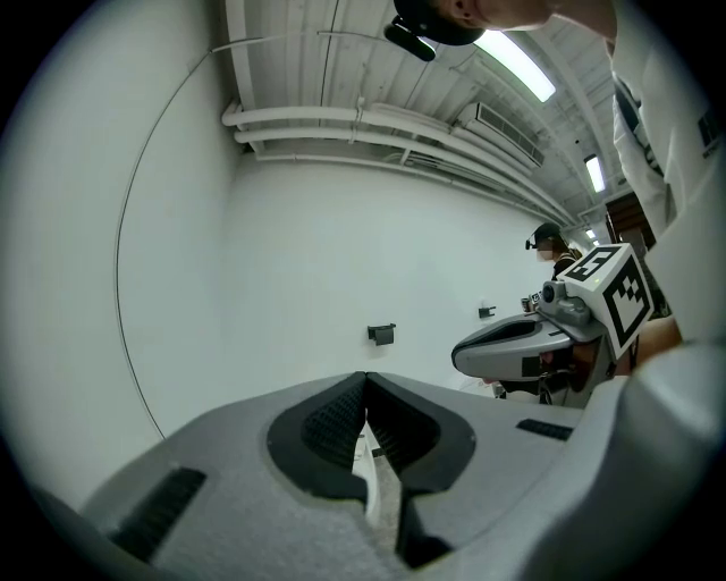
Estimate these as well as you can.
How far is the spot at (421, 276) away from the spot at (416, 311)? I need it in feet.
Approx. 1.0 feet.
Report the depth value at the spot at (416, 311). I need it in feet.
Approx. 4.3 feet.
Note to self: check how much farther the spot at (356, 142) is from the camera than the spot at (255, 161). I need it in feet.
Approx. 0.7 feet.
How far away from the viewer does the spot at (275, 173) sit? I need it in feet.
Approx. 3.9 feet.
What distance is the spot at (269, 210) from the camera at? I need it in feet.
Approx. 3.8 feet.
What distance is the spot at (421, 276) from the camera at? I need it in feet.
Approx. 4.4 feet.
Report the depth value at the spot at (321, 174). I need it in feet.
Approx. 4.2 feet.
